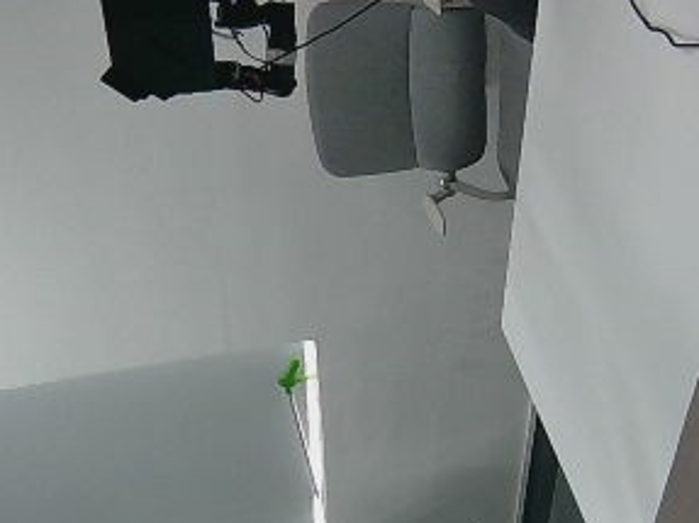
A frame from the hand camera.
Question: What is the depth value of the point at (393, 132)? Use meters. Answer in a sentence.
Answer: It's roughly 2.7 metres from the lens.

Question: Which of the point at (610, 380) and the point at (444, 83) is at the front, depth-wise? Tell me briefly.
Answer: The point at (610, 380).

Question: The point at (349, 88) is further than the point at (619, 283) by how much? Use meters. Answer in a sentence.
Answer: The point at (349, 88) is 1.3 metres farther back.

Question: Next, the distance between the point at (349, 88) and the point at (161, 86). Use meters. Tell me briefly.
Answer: Straight line: 1.4 metres.

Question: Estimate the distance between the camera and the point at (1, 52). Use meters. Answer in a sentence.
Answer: It's about 2.6 metres away.

